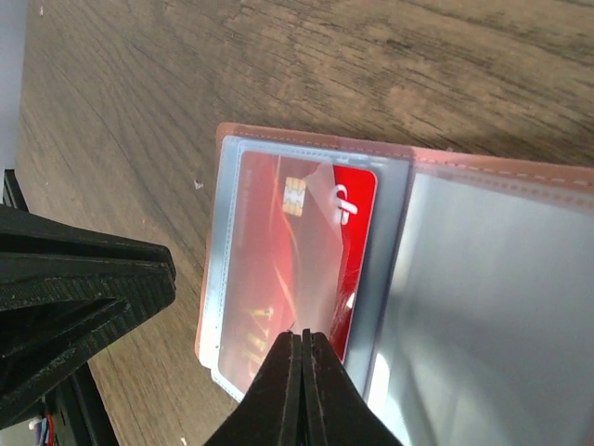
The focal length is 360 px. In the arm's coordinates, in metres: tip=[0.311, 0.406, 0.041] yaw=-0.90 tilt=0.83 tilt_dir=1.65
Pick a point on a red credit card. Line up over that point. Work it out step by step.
Red credit card: pixel (300, 232)
Spot straight below the gripper: (353, 332)
Gap right in the image ≈ -0.009 m
Gap up in the image ≈ 0.031 m
Image right, in the arm's axes = (cos(yaw), sin(yaw)) = (cos(-0.90), sin(-0.90)) = (0.622, -0.783)
Image up, in the arm's axes = (-sin(yaw), cos(yaw)) = (0.783, 0.622)
Move = gap right × image right + gap up × image up = -0.009 × (0.622, -0.783) + 0.031 × (0.783, 0.622) = (0.019, 0.026) m
New position = tip + move = (0.311, 0.406) + (0.019, 0.026) = (0.330, 0.432) m
Length of the move = √(0.019² + 0.026²) = 0.032 m
Lined up already (within 0.02 m)? 0.032 ≥ 0.02, so no
